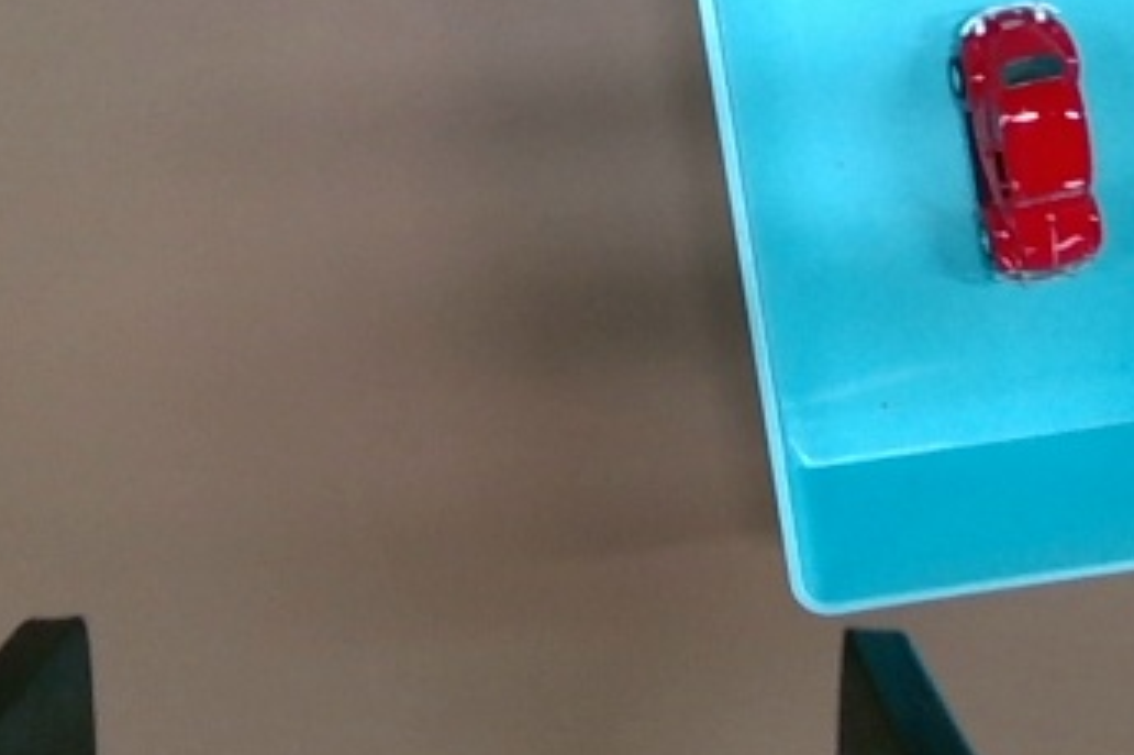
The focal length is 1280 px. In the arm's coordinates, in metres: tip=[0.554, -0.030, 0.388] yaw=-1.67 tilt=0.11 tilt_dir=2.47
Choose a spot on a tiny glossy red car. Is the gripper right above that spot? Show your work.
Tiny glossy red car: at (1020, 60)
Going straight down, the gripper lands at: (582, 145)
Error right in the picture ≈ 0.171 m
Error up in the picture ≈ 0.038 m
Picture right, in the arm's axes = (cos(yaw), sin(yaw)) = (cos(-1.67), sin(-1.67)) = (-0.099, -0.995)
Picture up, in the arm's axes = (-sin(yaw), cos(yaw)) = (0.995, -0.099)
Move = error right · picture right + error up · picture up = 0.171 · (-0.099, -0.995) + 0.038 · (0.995, -0.099) = (0.021, -0.174) m
Target = tip + move = (0.554, -0.030) + (0.021, -0.174) = (0.575, -0.204) m
Distance to move = √(0.021² + (-0.174)²) = 0.175 m
Lined up (within 0.02 m)? 0.175 ≥ 0.02, so no
